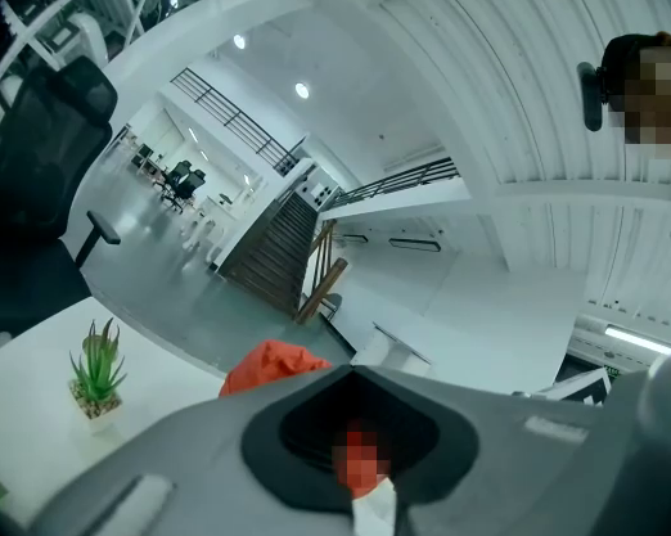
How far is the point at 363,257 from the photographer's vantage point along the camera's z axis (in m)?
4.506

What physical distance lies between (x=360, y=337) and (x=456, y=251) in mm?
2161

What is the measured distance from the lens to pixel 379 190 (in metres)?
3.906

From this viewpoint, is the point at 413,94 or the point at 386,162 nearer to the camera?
the point at 413,94

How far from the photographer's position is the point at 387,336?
2.485 meters

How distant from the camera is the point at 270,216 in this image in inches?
101.21

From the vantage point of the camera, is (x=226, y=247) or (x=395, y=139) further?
(x=395, y=139)

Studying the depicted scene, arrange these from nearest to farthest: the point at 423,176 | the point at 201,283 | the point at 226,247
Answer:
the point at 201,283 → the point at 226,247 → the point at 423,176

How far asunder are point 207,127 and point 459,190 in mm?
5650

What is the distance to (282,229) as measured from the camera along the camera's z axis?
393.5 cm

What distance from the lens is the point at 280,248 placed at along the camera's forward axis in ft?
11.816

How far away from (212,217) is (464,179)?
2.960 metres

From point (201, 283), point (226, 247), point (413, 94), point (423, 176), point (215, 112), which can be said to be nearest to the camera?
point (413, 94)

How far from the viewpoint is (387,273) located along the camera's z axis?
3625 millimetres

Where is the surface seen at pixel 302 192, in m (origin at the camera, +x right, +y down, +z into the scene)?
(-1.047, -2.384, 5.846)

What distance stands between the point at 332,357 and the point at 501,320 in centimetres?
221.5

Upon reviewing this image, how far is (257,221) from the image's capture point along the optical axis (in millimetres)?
2445

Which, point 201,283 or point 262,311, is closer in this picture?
point 201,283

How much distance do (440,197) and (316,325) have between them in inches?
111.13

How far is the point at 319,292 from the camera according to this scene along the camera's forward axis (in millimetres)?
2883

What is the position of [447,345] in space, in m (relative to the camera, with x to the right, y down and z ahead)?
(1.395, 0.972, 2.094)

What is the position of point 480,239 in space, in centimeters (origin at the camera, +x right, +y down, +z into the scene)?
(198.9, -39.9, 225.4)

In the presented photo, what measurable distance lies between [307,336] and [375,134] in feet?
16.096
